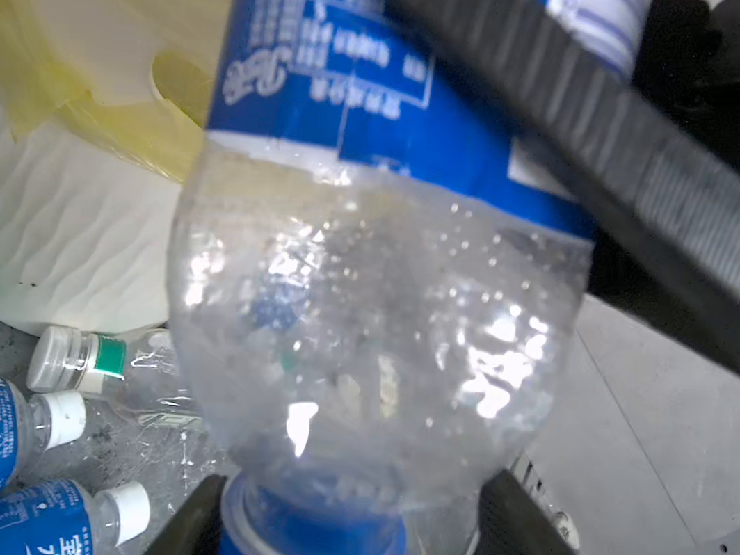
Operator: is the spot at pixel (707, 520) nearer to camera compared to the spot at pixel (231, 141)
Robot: No
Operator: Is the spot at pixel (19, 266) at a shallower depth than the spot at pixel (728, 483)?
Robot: Yes
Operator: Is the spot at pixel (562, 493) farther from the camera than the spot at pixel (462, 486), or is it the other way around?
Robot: Probably the spot at pixel (562, 493).
